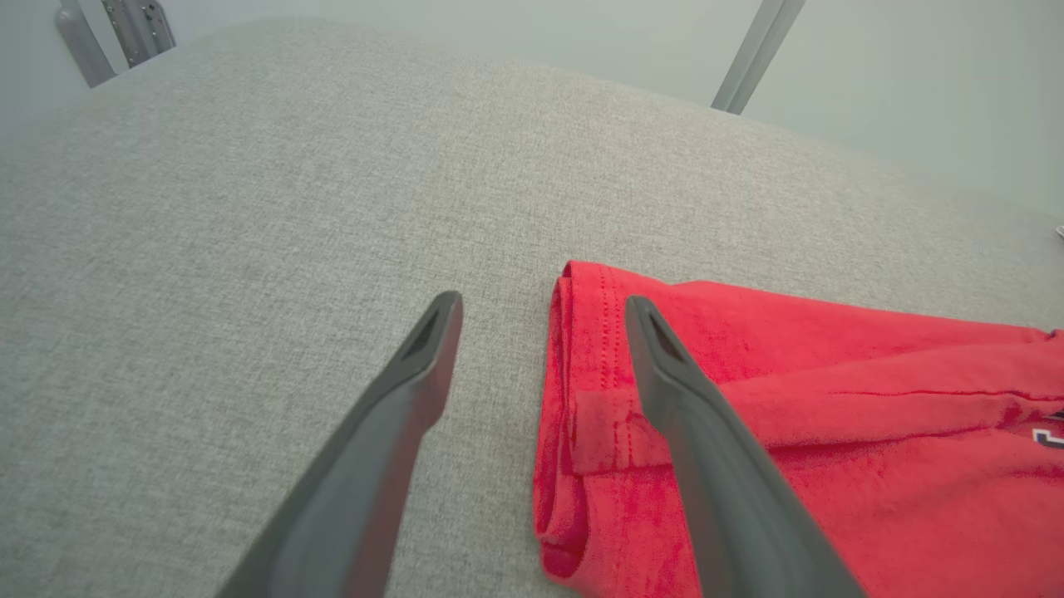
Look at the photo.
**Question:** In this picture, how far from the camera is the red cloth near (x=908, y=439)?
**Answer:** ~6.0 in

